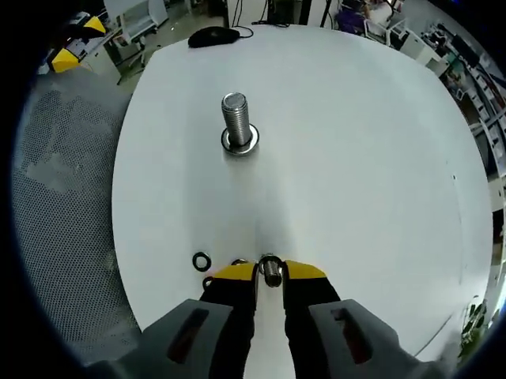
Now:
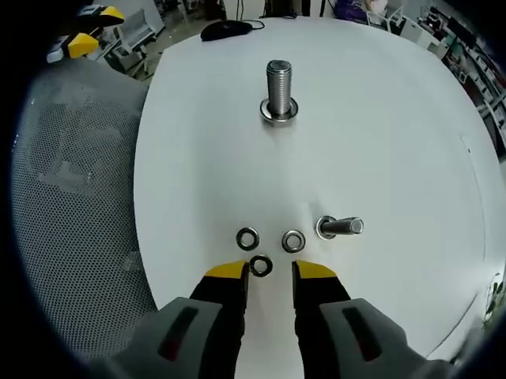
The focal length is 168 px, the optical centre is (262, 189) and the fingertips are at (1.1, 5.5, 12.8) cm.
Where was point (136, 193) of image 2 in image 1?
[113, 199]
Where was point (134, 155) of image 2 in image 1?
[113, 163]
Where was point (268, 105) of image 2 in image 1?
[228, 136]
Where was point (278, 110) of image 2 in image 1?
[237, 142]
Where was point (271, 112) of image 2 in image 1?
[231, 143]
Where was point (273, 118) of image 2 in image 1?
[233, 150]
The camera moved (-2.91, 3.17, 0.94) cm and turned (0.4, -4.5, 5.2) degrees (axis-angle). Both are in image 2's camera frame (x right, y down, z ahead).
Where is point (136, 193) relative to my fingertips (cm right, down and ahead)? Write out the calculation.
Match in image 1: (113, 199)
Lens distortion: too large to triangulate
Depth: about 15.6 cm
Right of the camera: about -14.9 cm
Down from the camera: about 0.5 cm
Offset = (right, down, depth) - fingertips = (-14.9, 0.5, 15.6) - (1.1, 5.5, 12.8) = (-16.0, -5.0, 2.8) cm
Between the fingers? no
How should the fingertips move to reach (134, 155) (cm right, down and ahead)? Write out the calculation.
Match in image 1: (113, 163)
Lens distortion: too large to triangulate
Depth: about 18.8 cm
Right of the camera: about -18.8 cm
Down from the camera: about -4.9 cm
Offset = (right, down, depth) - fingertips = (-18.8, -4.9, 18.8) - (1.1, 5.5, 12.8) = (-19.9, -10.4, 6.0) cm
Between the fingers? no
